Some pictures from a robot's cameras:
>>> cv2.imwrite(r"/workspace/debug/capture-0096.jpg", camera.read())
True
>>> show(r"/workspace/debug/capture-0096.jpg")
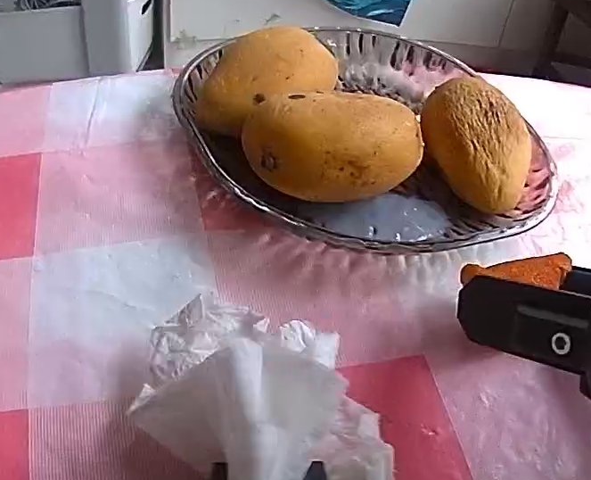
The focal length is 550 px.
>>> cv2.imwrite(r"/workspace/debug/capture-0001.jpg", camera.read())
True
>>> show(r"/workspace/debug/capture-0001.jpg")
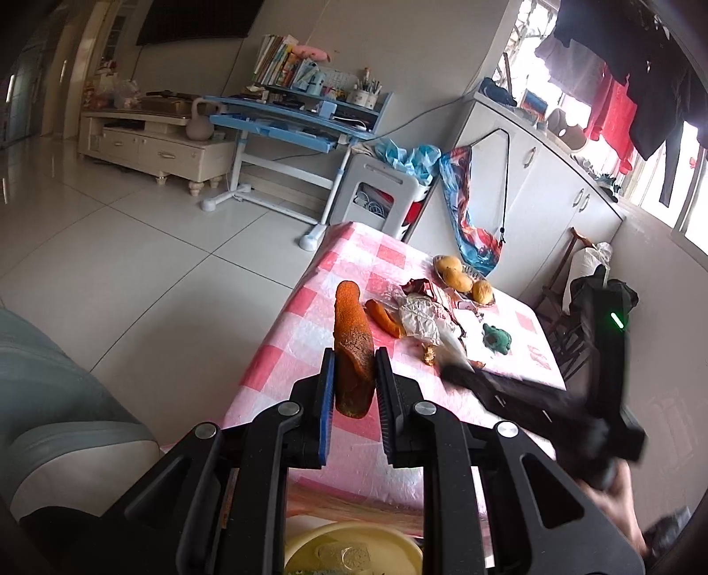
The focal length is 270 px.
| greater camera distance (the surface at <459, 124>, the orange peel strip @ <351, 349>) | the surface at <459, 124> |
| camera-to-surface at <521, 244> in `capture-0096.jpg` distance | 197 mm |
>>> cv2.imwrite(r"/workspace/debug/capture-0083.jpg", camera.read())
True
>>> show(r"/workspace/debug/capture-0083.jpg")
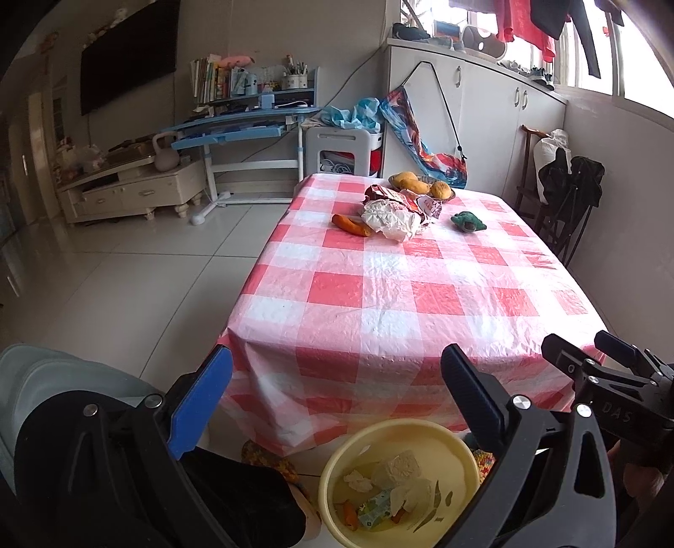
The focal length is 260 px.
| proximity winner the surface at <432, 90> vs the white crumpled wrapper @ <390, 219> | the white crumpled wrapper @ <390, 219> |
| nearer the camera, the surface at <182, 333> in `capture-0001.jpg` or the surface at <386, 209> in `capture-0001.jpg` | the surface at <182, 333> in `capture-0001.jpg` |
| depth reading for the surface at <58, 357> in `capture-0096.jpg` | 137 mm |
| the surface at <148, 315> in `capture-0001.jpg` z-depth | 655 mm |
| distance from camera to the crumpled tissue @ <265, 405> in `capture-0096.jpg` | 107 mm |
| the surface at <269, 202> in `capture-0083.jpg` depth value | 1505 mm |
